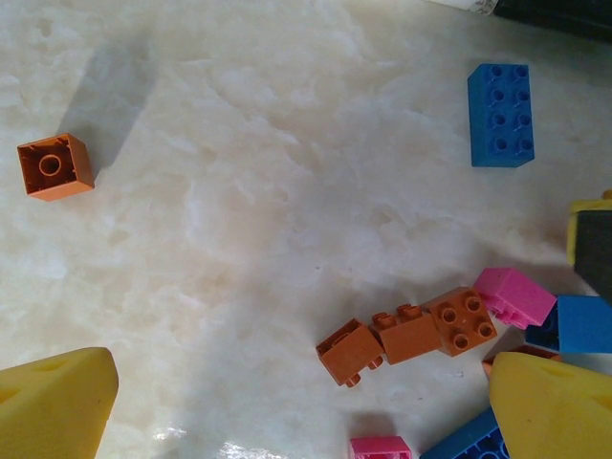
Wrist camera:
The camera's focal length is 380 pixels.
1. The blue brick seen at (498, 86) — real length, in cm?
I'd put the blue brick seen at (498, 86) at 6.5 centimeters.
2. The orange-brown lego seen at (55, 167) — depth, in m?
I'd estimate 0.231 meters.
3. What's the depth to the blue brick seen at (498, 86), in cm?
The depth is 23.9 centimeters.
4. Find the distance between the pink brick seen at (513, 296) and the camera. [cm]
21.2 centimeters from the camera.
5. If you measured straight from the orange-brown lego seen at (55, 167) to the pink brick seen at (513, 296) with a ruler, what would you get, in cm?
The distance is about 28.4 centimeters.
